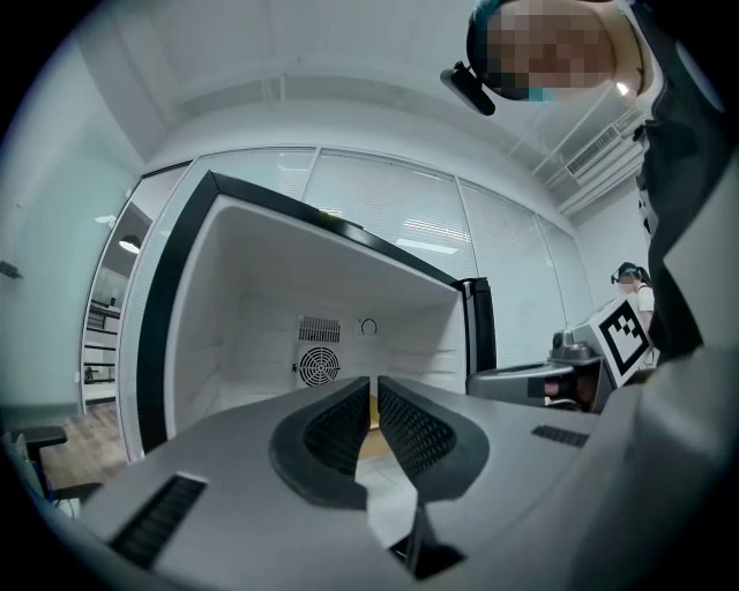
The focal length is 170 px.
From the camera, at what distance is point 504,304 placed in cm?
95.5

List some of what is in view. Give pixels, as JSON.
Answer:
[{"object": "container", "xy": [374, 443]}]

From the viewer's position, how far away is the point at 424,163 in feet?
3.729

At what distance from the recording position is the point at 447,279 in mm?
294

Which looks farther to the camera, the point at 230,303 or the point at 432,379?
the point at 432,379

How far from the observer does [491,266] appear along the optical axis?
3.320 feet

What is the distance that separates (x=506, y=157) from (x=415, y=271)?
2.779 meters

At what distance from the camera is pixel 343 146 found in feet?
3.397

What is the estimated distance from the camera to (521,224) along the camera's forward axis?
1.244m

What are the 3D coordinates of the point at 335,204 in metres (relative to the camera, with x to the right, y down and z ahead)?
(-0.212, -0.515, 0.920)

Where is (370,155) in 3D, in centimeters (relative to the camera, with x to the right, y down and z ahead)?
(-1.9, -103.1, 108.4)

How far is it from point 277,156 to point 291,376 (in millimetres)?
1408

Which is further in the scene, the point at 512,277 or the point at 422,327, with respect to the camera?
the point at 512,277

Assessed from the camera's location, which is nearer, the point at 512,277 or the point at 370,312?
the point at 370,312

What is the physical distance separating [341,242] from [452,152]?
1849mm

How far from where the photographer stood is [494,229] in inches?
44.18

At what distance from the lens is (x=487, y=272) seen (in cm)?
98.9

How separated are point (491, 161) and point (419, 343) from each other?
2.257 m
